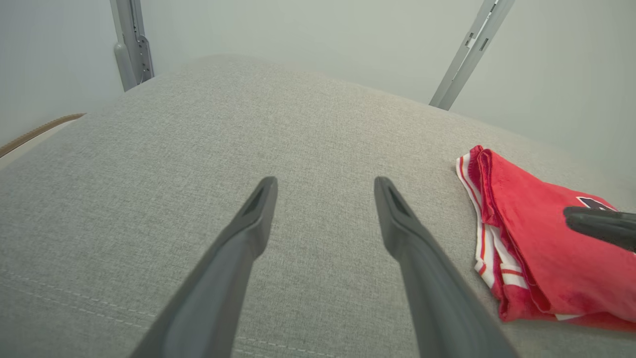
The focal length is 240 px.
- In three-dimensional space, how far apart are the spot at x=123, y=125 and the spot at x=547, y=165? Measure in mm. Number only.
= 608
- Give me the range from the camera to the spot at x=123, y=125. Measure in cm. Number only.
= 24.9
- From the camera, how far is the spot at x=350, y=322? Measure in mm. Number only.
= 171
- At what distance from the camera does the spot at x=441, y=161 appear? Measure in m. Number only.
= 0.311
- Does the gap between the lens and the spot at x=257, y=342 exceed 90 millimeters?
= Yes.
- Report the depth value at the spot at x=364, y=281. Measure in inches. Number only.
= 7.4
